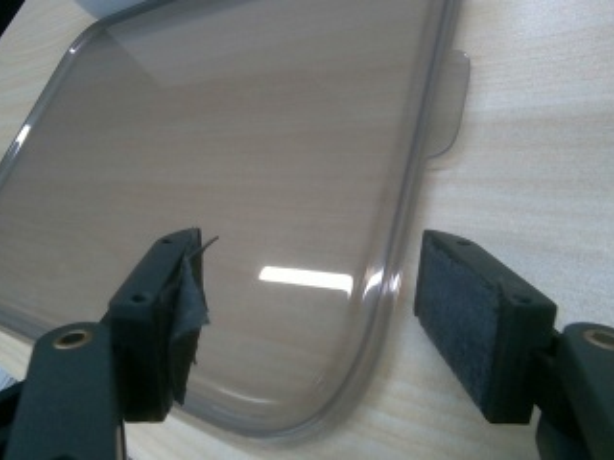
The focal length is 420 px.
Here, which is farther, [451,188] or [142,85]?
[142,85]

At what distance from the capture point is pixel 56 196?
24.6 centimetres

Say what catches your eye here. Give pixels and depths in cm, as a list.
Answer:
- lid (233, 144): 19.3 cm

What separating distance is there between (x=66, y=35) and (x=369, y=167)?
1.200 feet

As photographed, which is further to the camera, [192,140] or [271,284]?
[192,140]

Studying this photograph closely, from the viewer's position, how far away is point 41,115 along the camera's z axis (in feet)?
1.025

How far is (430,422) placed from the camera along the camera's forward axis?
0.361 ft

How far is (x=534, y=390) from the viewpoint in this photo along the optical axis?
0.068 m

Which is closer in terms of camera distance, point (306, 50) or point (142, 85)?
point (306, 50)

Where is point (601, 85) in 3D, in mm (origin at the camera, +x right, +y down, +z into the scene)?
(86, -43, 130)

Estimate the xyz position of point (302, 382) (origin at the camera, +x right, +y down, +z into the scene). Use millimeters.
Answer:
(-2, 47, 129)

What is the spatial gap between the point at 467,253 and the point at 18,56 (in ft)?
1.670

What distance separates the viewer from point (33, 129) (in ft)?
1.016

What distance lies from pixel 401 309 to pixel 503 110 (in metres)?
0.073

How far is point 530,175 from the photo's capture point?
12.7 cm

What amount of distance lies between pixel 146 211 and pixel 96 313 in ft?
0.174

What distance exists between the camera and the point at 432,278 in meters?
0.087

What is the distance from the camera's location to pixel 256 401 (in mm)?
133
